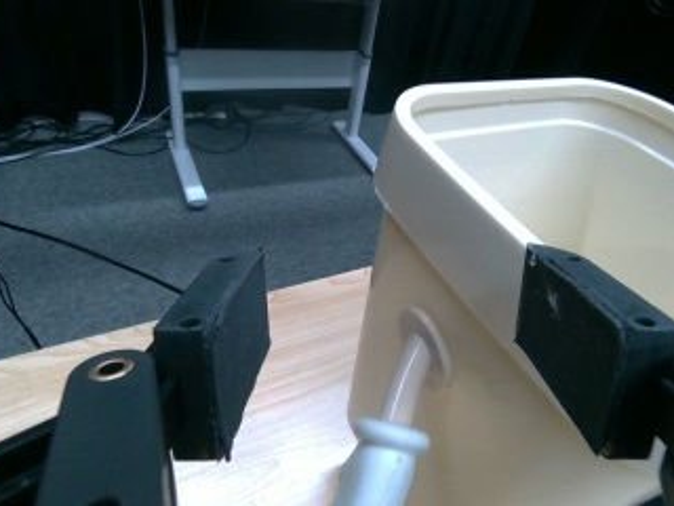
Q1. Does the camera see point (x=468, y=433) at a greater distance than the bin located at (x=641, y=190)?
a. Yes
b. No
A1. b. No

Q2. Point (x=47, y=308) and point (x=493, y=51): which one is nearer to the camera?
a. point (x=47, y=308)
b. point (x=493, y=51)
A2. a. point (x=47, y=308)

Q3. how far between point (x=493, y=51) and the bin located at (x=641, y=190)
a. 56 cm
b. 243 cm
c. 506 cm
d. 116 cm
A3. b. 243 cm

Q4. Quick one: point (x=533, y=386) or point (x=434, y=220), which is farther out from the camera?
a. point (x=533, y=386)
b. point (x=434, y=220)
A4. b. point (x=434, y=220)

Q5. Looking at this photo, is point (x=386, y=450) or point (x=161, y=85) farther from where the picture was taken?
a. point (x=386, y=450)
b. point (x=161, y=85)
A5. b. point (x=161, y=85)

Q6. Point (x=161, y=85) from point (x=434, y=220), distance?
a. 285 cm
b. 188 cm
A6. b. 188 cm

